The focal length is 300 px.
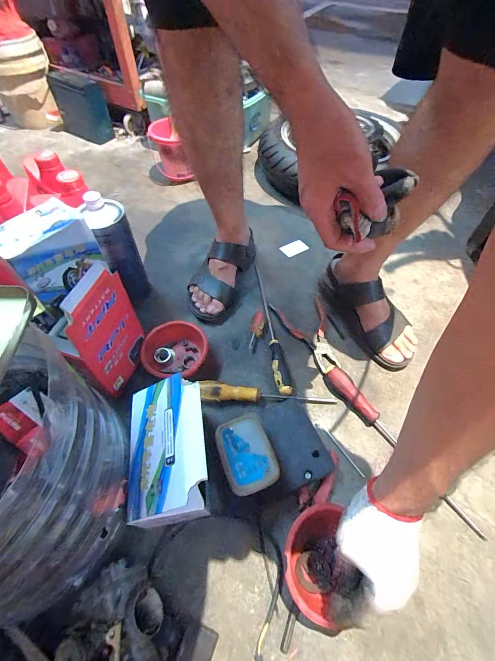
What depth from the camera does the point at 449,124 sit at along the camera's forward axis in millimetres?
350

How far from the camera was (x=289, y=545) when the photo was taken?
36.7 cm

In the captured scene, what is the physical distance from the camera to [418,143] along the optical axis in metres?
0.39

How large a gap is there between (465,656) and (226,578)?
11.64 inches

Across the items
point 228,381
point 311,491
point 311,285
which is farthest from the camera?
point 311,285

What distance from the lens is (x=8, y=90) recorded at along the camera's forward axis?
3.639 feet

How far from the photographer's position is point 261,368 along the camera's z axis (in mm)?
565

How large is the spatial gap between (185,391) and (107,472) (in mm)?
141

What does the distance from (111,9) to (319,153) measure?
1107 millimetres

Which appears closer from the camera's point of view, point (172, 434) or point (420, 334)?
point (172, 434)

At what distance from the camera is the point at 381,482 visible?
28.9 cm

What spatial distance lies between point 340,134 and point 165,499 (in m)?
0.39

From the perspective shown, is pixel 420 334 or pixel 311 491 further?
pixel 420 334

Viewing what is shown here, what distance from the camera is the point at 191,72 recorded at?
34.6cm

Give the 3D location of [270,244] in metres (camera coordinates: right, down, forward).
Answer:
(0.062, -0.230, 0.799)

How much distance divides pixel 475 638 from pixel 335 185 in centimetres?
55.3

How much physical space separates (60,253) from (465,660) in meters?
0.75

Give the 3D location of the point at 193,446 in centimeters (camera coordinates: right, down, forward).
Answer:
(-6.2, 13.4, 34.5)

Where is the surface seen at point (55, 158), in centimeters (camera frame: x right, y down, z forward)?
(-38.4, -34.4, 59.7)

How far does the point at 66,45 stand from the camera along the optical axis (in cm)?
120.2

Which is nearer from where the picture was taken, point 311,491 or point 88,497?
point 88,497

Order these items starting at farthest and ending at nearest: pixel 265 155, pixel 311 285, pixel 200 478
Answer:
1. pixel 265 155
2. pixel 311 285
3. pixel 200 478

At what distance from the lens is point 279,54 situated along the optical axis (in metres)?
0.24
